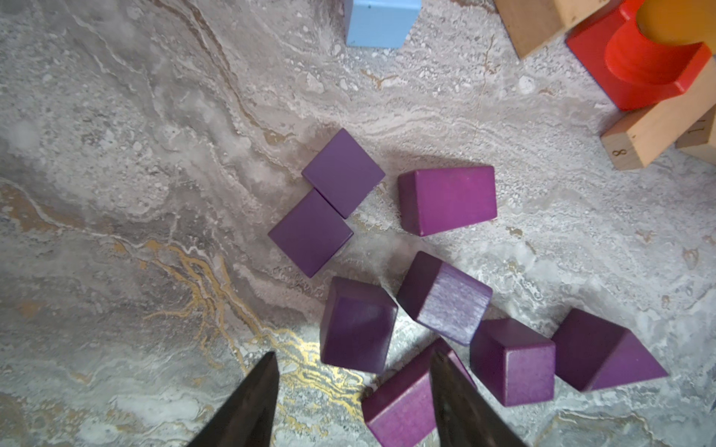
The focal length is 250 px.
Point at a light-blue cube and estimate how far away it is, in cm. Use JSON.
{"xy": [379, 21], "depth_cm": 11.4}
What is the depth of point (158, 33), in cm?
12.0
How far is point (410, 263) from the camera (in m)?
0.14
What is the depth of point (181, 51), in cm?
12.2
